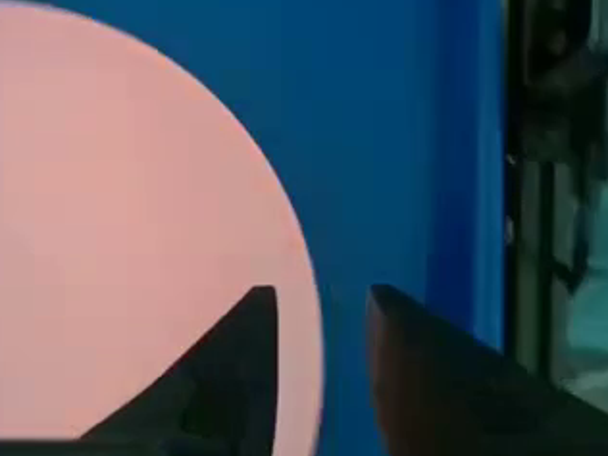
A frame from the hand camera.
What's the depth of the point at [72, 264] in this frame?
~22 centimeters

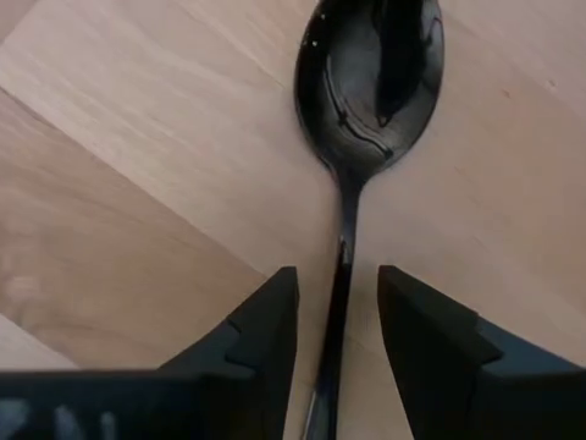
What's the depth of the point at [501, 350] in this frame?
~6 centimeters

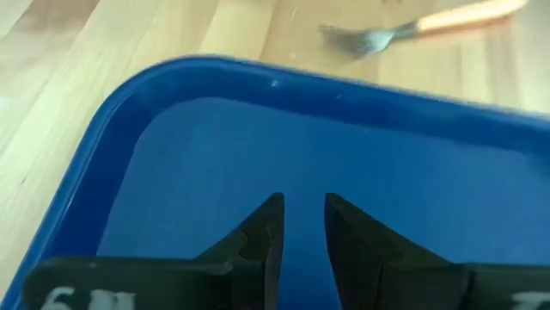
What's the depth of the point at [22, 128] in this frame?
~18 centimeters

